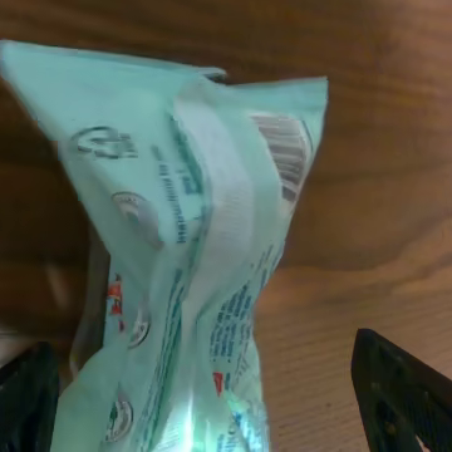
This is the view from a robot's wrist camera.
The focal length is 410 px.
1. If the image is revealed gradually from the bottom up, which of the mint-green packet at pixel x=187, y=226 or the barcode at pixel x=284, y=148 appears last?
The barcode
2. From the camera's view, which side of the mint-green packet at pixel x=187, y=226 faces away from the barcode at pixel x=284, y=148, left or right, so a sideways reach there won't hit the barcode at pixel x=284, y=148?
Left
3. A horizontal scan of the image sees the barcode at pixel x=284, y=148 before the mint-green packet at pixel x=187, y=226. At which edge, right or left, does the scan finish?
Left
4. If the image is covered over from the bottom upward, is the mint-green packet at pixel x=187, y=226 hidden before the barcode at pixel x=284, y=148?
Yes
